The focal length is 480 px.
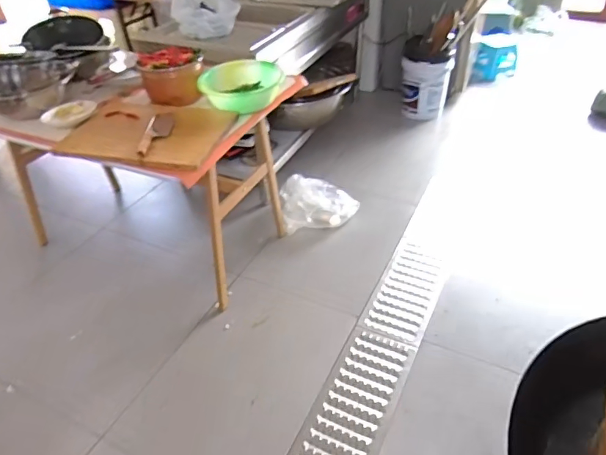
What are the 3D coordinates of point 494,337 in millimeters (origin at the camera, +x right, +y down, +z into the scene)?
(695, 400, 1737)

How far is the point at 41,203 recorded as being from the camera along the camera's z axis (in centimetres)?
256.0

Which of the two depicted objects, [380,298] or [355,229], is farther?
[355,229]

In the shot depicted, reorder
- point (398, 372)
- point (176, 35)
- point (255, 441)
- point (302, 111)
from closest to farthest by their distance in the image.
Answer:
point (255, 441), point (398, 372), point (176, 35), point (302, 111)

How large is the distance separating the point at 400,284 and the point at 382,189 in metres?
0.669

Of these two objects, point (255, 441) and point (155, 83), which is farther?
point (155, 83)

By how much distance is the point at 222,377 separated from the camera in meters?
1.680

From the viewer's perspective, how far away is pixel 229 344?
177.6 centimetres

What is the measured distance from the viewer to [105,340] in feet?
6.021

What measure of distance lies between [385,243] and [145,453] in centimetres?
128.4

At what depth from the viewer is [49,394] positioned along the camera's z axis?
1.700 m

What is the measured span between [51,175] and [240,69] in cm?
141.6

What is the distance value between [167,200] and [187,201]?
0.119 m

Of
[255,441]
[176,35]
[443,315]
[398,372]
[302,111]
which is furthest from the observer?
[302,111]

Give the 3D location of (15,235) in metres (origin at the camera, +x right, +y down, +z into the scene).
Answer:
(-1.391, 0.040, 2.319)

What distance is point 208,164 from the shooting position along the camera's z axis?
144.6 centimetres

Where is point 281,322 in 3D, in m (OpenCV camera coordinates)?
(-0.083, 0.363, 1.830)

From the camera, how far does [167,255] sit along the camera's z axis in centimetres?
219.2

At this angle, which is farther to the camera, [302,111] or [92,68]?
[302,111]

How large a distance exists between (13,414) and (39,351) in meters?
0.239

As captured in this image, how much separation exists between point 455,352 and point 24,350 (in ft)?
5.254

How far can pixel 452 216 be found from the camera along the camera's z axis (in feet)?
7.707

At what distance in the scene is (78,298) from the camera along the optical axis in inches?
79.75
